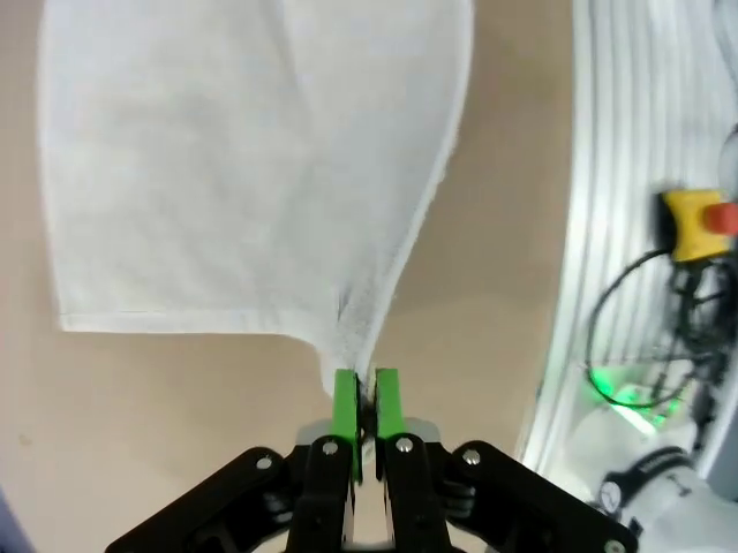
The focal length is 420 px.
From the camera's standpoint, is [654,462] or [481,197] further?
[654,462]

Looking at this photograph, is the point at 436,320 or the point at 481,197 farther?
the point at 436,320

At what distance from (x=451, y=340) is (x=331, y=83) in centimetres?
19.4

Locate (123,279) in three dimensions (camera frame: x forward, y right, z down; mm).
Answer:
(276, -182, -4)

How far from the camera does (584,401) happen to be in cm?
48.1

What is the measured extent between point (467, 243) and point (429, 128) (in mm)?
82

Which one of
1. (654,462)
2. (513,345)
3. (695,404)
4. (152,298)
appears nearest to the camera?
(152,298)

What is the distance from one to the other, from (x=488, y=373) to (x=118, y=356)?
29.4 cm

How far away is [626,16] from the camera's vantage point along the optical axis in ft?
1.18

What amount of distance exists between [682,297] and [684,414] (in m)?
0.16

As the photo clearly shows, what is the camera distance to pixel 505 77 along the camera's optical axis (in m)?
0.25

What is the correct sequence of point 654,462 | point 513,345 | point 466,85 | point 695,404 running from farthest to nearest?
point 695,404, point 654,462, point 513,345, point 466,85

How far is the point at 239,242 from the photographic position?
0.27 meters

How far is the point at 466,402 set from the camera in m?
0.32

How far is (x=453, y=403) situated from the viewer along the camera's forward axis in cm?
31.6

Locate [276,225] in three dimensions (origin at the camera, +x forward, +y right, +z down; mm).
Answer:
(273, -61, -40)

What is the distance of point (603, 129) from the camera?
397 millimetres

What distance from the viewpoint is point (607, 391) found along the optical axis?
46.5cm

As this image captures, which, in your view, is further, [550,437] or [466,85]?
[550,437]

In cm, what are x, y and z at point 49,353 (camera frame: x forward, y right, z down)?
(28.9, -28.0, 6.0)

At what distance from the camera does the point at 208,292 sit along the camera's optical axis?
28.2 cm

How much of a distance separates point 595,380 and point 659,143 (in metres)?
0.31
